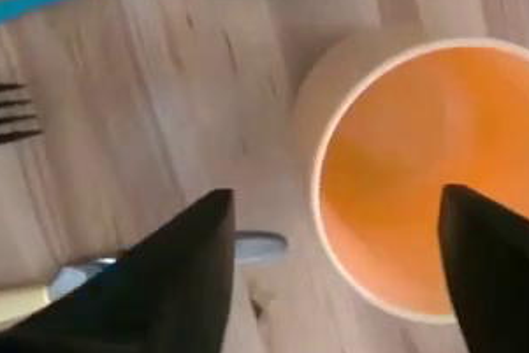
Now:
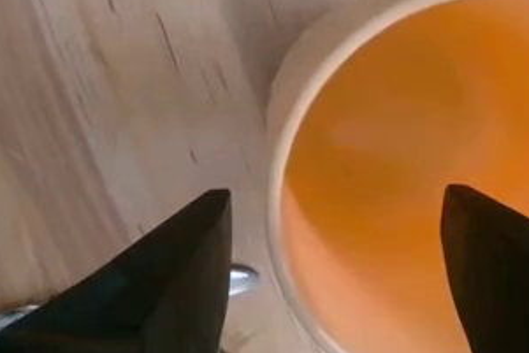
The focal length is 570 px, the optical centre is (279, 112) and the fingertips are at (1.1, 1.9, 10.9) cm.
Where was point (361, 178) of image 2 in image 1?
[374, 167]
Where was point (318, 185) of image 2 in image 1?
[341, 174]
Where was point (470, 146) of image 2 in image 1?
[451, 152]
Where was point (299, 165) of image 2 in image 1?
[330, 159]
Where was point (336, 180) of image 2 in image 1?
[355, 167]
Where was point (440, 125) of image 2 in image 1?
[431, 136]
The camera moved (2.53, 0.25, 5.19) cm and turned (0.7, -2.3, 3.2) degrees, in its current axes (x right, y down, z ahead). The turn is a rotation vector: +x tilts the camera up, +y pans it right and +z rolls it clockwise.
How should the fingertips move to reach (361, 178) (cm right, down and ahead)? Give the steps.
In image 1: (374, 167)
Lens distortion: small
Corrected for the turn = (374, 167) rotated by (-0.7, 2.3, -3.2) degrees = (401, 168)
Parallax in x = 401 - 361 = 40 px
Pixels from centre = 401 - 279 = 122 px
Depth = (focal length × move right - pixels from centre × move ahead) / parallax = (570 × 2.53 - 122 × 5.19) / 40 = (1442.1 - 633.18) / 40 = 808.92 / 40 = 20.2 cm
Right of the camera = (x - centre x) × depth / focal length = (361 - 279) × 20.2 / 570 = 2.9 cm
Down from the camera = (y - centre y) × depth / focal length = (178 - 112) × 20.2 / 570 = 2.3 cm
Offset = (right, down, depth) - fingertips = (2.9, 2.3, 20.2) - (1.1, 1.9, 10.9) = (1.8, 0.4, 9.3) cm
Between the fingers? no
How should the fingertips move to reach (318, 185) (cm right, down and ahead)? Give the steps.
In image 1: (341, 174)
Lens distortion: small
Corrected for the turn = (341, 174) rotated by (-0.7, 2.3, -3.2) degrees = (368, 177)
Parallax in x = 368 - 318 = 50 px
Pixels from centre = 368 - 279 = 89 px
Depth = (focal length × move right - pixels from centre × move ahead) / parallax = (570 × 2.53 - 89 × 5.19) / 50 = (1442.1 - 461.91) / 50 = 980.19 / 50 = 19.6 cm
Right of the camera = (x - centre x) × depth / focal length = (318 - 279) × 19.6 / 570 = 1.3 cm
Down from the camera = (y - centre y) × depth / focal length = (185 - 112) × 19.6 / 570 = 2.5 cm
Offset = (right, down, depth) - fingertips = (1.3, 2.5, 19.6) - (1.1, 1.9, 10.9) = (0.2, 0.6, 8.7) cm
Between the fingers? no
